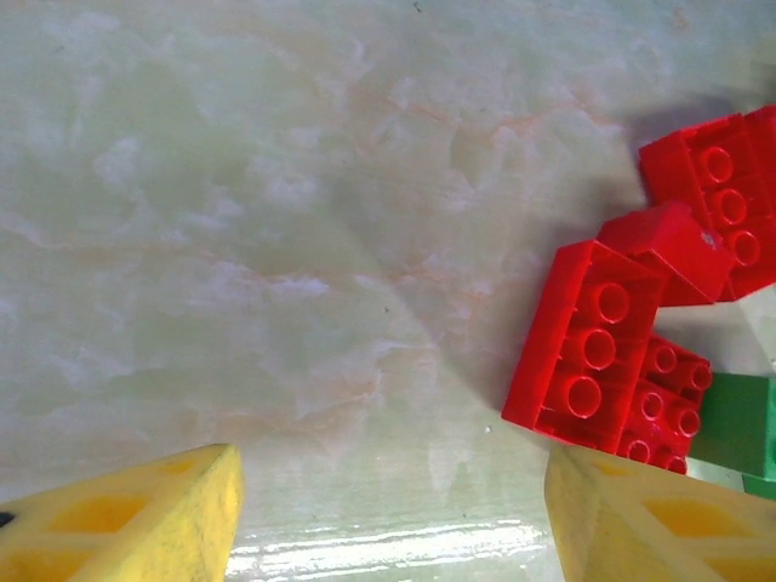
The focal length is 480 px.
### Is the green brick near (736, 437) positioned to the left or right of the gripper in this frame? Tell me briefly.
Right, that's it.

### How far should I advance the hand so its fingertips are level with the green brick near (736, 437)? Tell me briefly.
1.8 inches in the pointing direction.

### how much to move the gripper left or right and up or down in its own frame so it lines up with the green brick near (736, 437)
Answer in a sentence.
The gripper should go 4.4 inches right and 1.8 inches down.

